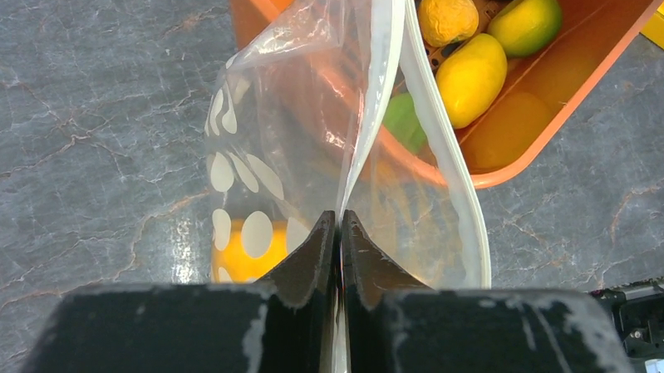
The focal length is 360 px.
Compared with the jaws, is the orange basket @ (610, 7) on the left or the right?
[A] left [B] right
B
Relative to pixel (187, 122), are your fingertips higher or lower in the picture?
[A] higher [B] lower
B
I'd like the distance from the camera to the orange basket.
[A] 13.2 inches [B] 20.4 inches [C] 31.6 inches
A
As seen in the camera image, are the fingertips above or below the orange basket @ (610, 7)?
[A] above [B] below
B
